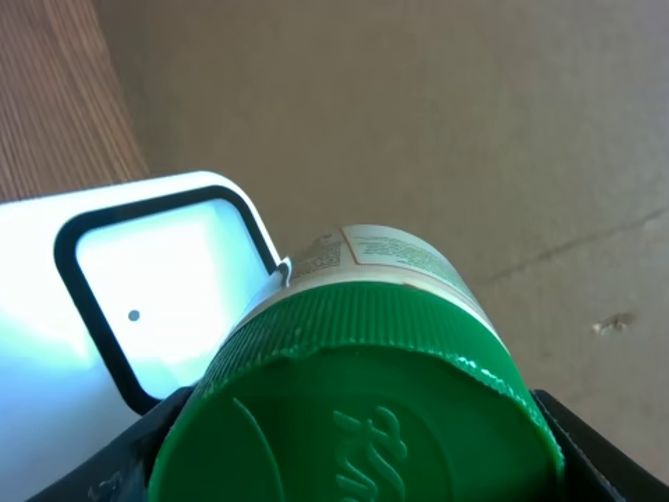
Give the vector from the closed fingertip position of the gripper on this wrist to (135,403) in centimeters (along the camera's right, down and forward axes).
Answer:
(-6.8, 1.1, 4.7)

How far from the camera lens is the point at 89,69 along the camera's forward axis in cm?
30.1

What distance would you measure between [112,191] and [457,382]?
143 mm

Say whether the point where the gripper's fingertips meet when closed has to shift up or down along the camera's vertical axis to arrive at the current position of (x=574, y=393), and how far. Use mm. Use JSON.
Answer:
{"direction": "down", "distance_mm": 40}

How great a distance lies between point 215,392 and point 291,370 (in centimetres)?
1.1

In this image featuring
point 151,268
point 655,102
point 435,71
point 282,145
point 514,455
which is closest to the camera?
point 514,455

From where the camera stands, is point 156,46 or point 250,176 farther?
point 156,46

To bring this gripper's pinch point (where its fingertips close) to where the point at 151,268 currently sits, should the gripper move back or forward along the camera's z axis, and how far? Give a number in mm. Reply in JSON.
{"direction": "forward", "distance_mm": 67}

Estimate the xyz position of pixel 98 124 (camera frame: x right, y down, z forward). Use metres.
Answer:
(-0.143, -0.077, 0.286)

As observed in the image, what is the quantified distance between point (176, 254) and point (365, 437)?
12.6 centimetres

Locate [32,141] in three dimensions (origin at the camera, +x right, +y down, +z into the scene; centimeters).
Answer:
(-14.9, -5.4, 23.6)

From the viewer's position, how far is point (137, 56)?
33.6 cm

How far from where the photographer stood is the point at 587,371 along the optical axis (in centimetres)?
22.3

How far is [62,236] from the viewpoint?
14.4 cm

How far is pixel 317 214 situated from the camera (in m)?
0.281

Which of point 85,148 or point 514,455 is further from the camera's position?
point 85,148

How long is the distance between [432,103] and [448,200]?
0.057 metres

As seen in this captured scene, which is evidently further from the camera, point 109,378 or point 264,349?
point 109,378

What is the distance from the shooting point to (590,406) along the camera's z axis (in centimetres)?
22.2

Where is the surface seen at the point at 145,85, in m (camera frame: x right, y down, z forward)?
(-0.133, -0.118, 0.332)

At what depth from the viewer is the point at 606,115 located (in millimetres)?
222

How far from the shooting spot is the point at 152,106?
12.92 inches

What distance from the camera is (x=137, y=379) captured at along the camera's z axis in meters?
0.144

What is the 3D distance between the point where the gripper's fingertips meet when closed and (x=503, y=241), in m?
0.173

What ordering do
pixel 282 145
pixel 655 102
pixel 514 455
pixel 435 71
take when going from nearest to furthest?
pixel 514 455, pixel 655 102, pixel 435 71, pixel 282 145

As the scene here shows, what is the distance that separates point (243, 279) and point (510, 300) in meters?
0.142

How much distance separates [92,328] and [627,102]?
256 millimetres
